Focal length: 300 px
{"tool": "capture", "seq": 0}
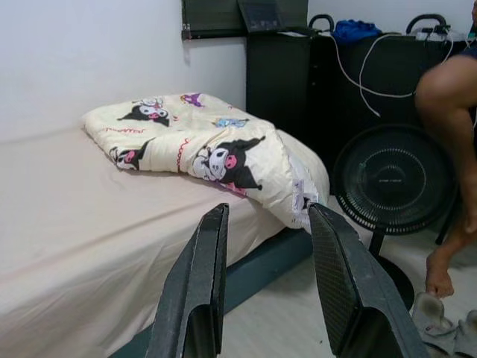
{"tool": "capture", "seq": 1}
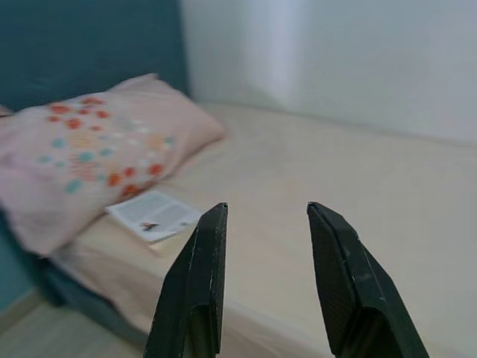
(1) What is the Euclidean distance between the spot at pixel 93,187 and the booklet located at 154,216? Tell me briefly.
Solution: Approximately 16 cm.
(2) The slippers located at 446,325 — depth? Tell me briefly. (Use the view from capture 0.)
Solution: Roughly 95 cm.
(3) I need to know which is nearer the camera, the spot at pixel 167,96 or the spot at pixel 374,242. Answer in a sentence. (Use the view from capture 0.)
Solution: The spot at pixel 374,242 is nearer.
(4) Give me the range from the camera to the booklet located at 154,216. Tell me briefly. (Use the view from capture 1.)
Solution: About 70 cm.
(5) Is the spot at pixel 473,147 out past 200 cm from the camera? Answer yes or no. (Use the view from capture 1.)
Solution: No.
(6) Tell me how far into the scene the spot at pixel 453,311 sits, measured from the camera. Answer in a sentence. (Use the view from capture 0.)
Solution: Its depth is about 103 cm.
